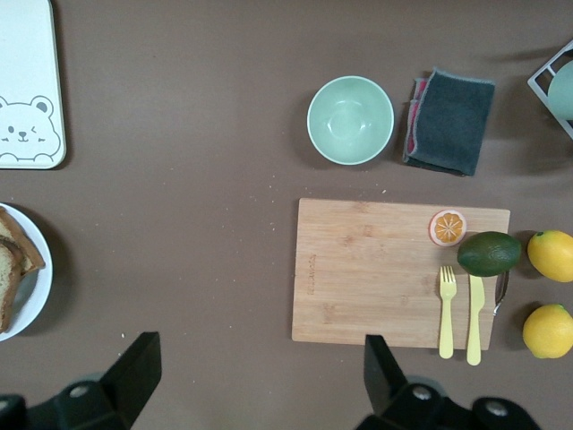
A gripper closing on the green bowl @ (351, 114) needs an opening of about 11.8 centimetres.
